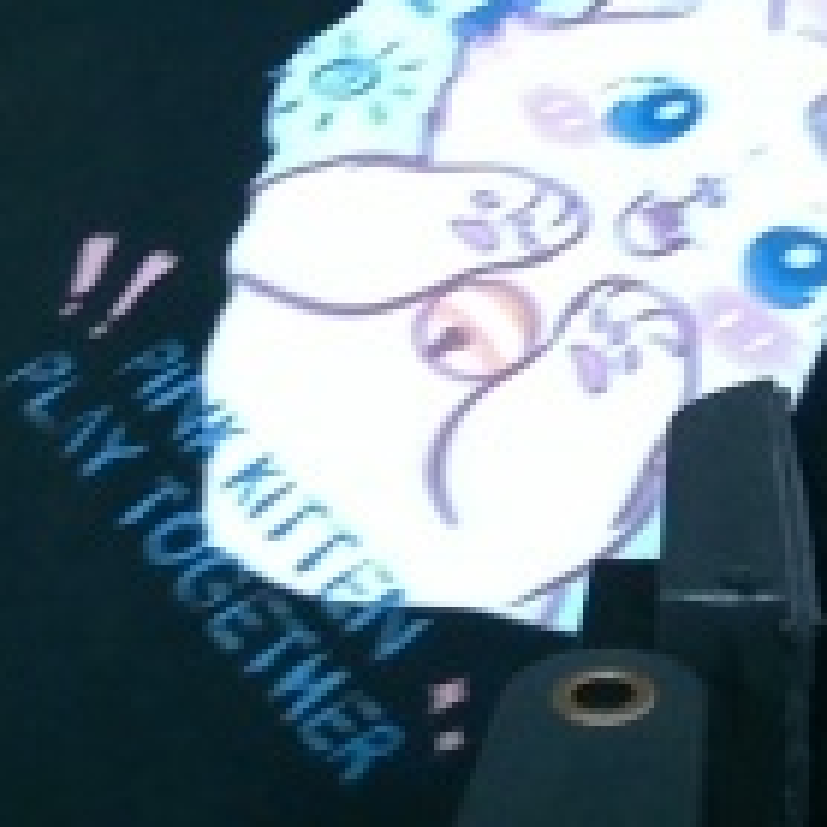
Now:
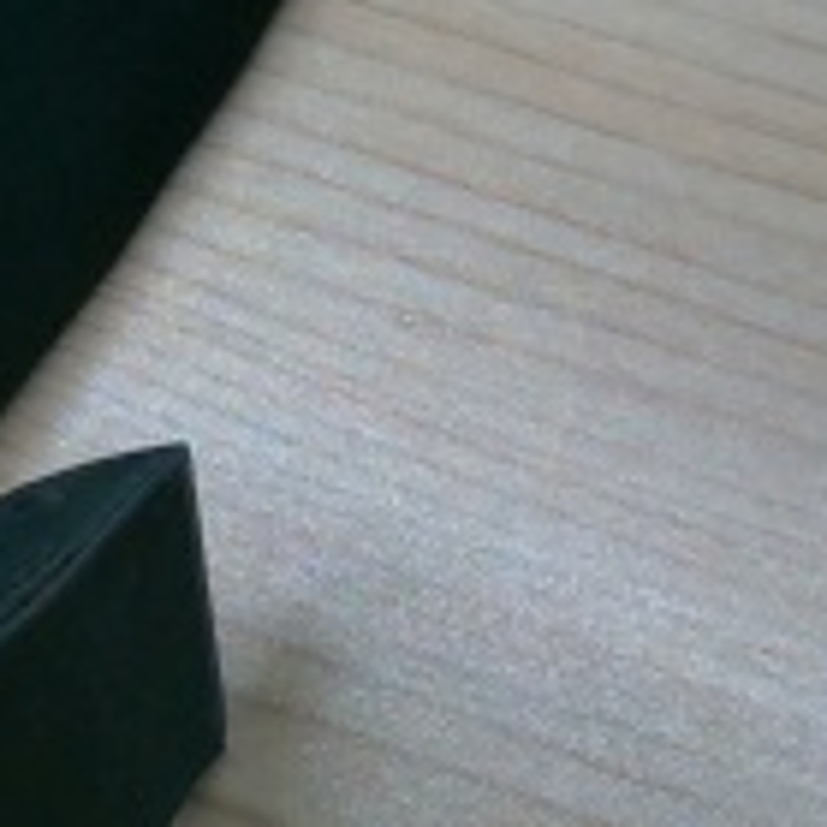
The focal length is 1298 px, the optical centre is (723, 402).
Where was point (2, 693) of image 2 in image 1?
on the gripper
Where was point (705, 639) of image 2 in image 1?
out of view
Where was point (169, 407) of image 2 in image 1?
out of view
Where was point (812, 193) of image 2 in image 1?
out of view
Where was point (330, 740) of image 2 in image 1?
out of view
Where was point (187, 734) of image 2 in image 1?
on the gripper
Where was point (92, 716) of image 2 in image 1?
on the gripper
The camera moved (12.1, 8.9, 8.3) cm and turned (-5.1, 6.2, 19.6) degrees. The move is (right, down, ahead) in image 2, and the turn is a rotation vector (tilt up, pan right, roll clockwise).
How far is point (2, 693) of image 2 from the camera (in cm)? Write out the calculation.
In image 1: it moves with the camera, so can't triangulate
Estimated depth: about 6.2 cm
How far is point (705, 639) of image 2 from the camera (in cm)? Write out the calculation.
In image 1: out of view, so can't triangulate
Estimated depth: about 9.9 cm
